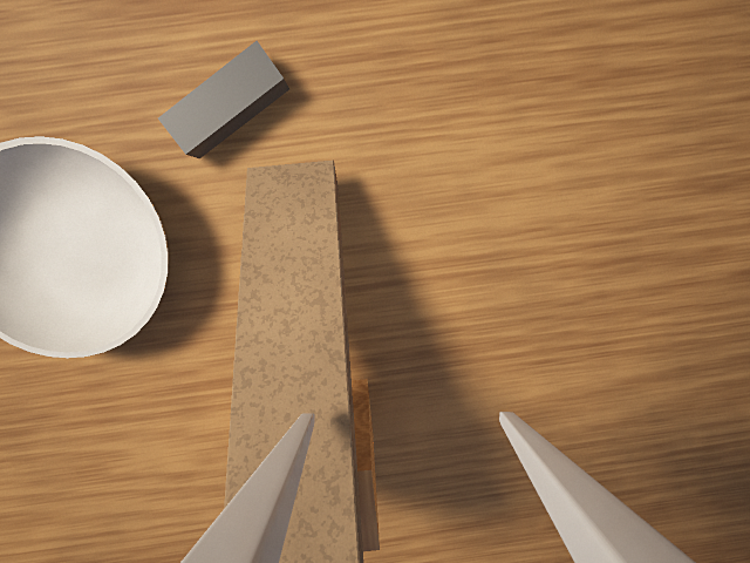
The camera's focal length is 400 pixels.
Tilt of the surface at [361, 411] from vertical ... 0°
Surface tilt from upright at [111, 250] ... 90°
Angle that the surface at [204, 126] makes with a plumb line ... 90°
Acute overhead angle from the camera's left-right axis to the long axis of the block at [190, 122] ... 36°
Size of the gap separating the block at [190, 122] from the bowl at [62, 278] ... 2.6 centimeters
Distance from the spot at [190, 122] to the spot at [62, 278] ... 11.2 centimeters
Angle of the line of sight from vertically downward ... 10°
